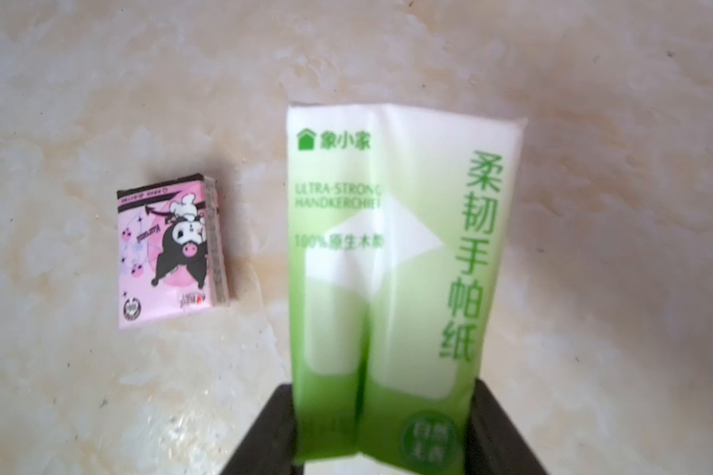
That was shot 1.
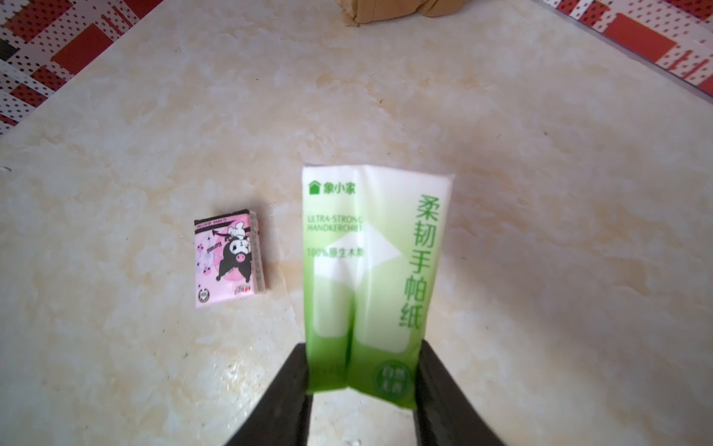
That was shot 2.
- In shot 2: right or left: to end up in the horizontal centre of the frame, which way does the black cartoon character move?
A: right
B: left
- A
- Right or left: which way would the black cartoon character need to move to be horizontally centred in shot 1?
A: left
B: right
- B
